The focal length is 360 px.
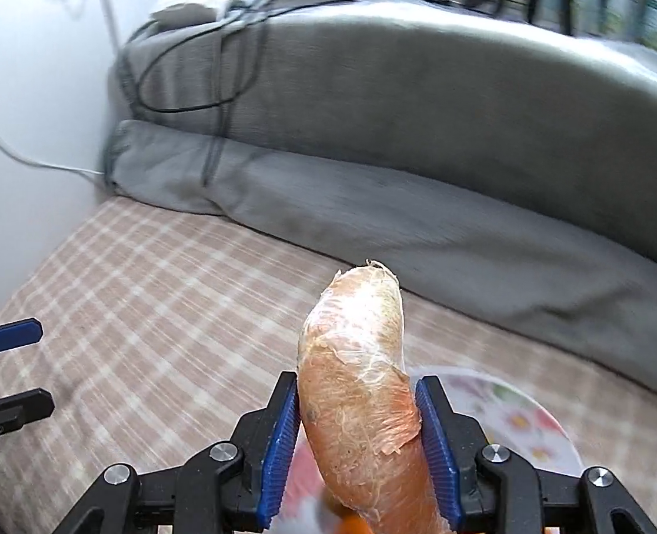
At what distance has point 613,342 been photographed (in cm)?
20.1

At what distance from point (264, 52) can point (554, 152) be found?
0.25m

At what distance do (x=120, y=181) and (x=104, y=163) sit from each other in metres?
0.05

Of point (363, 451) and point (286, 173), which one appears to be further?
point (286, 173)

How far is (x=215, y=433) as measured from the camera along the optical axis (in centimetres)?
22.3

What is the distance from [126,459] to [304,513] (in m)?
0.14

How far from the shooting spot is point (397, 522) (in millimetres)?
89

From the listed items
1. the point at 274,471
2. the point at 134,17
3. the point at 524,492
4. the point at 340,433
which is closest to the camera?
the point at 524,492

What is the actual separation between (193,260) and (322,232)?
13.7 centimetres

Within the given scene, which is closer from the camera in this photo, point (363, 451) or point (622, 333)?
point (363, 451)

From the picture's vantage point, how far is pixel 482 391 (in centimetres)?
19.4

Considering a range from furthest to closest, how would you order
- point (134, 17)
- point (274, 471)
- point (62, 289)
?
point (134, 17), point (62, 289), point (274, 471)

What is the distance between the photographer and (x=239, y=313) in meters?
0.29

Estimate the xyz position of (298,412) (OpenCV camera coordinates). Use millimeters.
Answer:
(-10, 47, 111)

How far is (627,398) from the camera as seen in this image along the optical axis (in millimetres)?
192

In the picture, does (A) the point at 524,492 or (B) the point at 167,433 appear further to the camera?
(B) the point at 167,433

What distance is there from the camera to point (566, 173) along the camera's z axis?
0.21 m

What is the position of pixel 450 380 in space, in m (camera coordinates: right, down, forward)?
(0.073, 0.067, 0.200)

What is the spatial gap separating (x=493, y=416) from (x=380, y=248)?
0.501 ft

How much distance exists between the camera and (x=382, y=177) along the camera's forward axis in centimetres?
28.6

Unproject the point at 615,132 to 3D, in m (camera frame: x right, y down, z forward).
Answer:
(0.178, -0.090, 0.164)

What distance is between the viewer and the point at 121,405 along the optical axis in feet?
0.79

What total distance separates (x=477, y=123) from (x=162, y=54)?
36.4 centimetres
